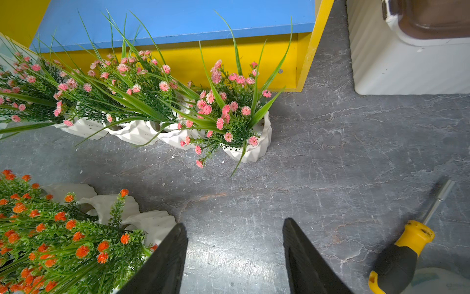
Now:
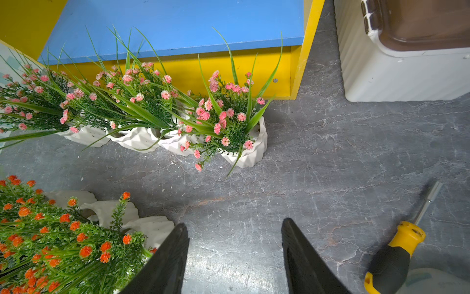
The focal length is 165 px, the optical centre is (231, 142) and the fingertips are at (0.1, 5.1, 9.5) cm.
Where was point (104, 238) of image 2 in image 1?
[102, 236]
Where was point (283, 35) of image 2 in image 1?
[293, 21]
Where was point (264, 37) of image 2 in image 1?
[272, 23]
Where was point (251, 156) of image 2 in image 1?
[254, 151]
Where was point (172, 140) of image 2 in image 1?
[172, 134]
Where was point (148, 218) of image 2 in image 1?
[149, 213]
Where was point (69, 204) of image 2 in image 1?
[66, 200]
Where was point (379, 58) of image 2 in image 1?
[396, 47]
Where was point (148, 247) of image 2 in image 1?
[148, 244]
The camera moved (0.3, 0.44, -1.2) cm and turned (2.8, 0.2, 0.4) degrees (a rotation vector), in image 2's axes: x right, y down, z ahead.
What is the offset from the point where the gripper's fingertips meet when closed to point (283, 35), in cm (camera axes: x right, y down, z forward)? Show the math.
Same point in image 1: (293, 21)
Lens distortion: small
With the camera's turn undone = (293, 21) rotated by (-2.8, -0.2, -0.4) degrees = (289, 33)
Disparity in x = 289 - 283 = 6 px, too small to triangulate
Estimated depth: about 21.6 cm
Right of the camera: about 6.9 cm
Down from the camera: about -13.0 cm
Offset = (right, down, depth) - fingertips = (6.9, -13.0, 21.6) - (0.1, 5.1, 9.5) = (6.8, -18.1, 12.1) cm
Would closing now pinch that exact spot? no
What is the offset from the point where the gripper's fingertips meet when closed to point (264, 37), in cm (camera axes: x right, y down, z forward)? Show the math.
Same point in image 1: (272, 23)
Lens distortion: small
With the camera's turn undone = (272, 23) rotated by (-2.8, -0.2, -0.4) degrees = (269, 35)
Disparity in x = 269 - 264 = 5 px, too small to triangulate
Estimated depth: about 22.2 cm
Right of the camera: about 4.5 cm
Down from the camera: about -13.1 cm
Offset = (right, down, depth) - fingertips = (4.5, -13.1, 22.2) - (0.1, 5.1, 9.5) = (4.4, -18.2, 12.7) cm
Would closing now pinch that exact spot? no
